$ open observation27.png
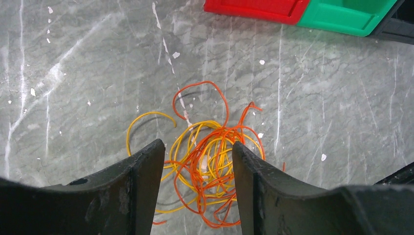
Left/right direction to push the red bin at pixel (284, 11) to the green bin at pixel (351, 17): right.
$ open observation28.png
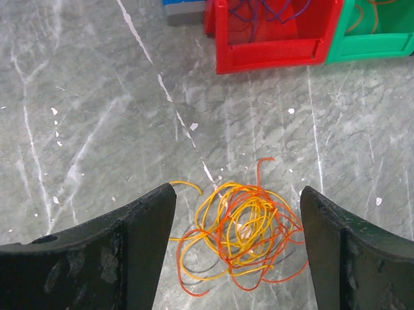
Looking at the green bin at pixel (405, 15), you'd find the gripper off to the left in this shot.
